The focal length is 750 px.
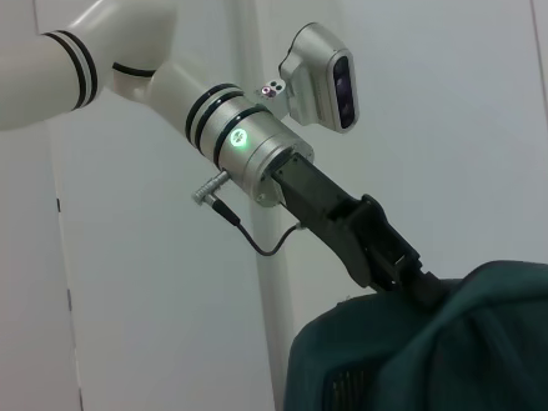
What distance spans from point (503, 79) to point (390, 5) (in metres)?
0.23

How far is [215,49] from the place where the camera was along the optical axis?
1404 millimetres

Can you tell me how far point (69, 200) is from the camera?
4.474 ft

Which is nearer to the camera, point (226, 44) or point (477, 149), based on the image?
point (477, 149)

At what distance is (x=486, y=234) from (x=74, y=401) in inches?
32.48

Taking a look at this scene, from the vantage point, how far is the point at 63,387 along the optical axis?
132.2 cm

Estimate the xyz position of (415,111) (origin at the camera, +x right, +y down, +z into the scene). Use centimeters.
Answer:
(17.2, -11.4, 91.8)

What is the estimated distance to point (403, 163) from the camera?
949mm

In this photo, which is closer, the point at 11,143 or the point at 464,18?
the point at 464,18

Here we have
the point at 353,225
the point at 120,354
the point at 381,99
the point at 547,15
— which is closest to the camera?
the point at 353,225

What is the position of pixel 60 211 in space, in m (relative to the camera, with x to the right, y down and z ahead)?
(-0.377, 0.011, 1.352)

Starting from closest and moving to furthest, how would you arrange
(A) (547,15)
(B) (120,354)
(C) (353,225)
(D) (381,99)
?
1. (C) (353,225)
2. (A) (547,15)
3. (D) (381,99)
4. (B) (120,354)

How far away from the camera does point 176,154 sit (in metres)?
1.39

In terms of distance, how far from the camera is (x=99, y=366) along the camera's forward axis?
133.5cm

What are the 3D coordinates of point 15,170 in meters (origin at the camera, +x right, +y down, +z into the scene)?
(-0.456, -0.061, 1.356)

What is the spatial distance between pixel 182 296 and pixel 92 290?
0.16 meters

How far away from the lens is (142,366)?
134.2cm

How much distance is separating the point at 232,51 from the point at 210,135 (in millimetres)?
891

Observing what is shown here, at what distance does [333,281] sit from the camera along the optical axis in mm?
1177

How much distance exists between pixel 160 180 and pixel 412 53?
2.014 feet

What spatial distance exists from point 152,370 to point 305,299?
1.003ft

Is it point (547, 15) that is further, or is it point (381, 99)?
point (381, 99)

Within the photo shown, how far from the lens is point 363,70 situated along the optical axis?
101.8 cm
